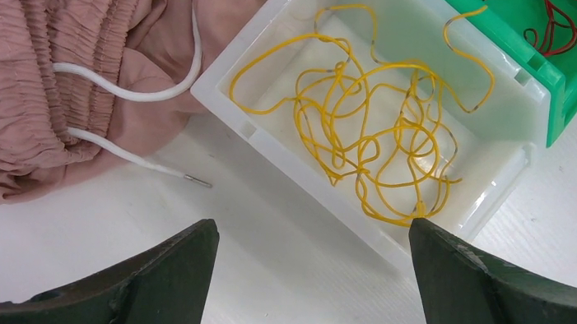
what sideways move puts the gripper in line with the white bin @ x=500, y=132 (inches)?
4.8 inches right.

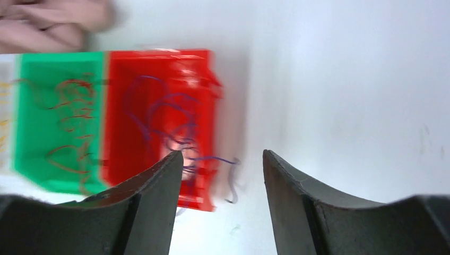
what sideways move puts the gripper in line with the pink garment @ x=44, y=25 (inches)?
10.0 inches left.

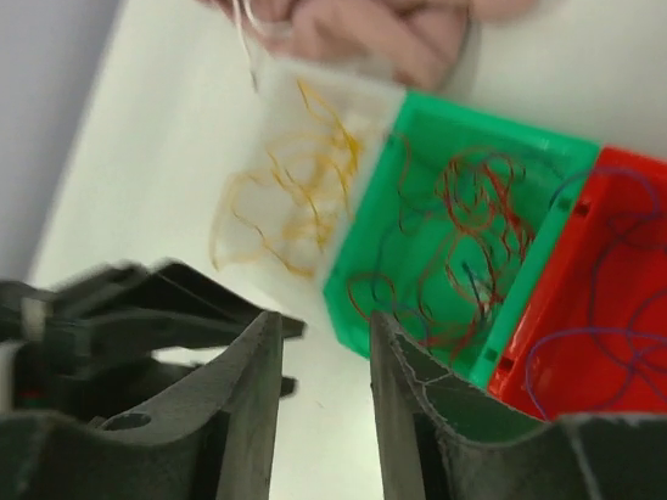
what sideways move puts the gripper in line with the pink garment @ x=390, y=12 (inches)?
1.8 inches right.

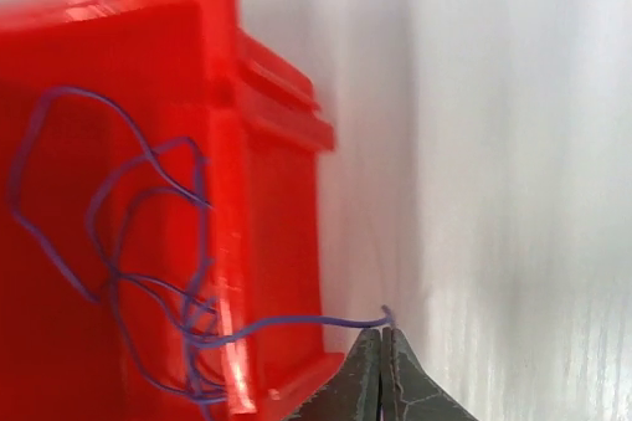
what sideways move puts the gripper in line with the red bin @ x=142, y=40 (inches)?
2.9 inches left.

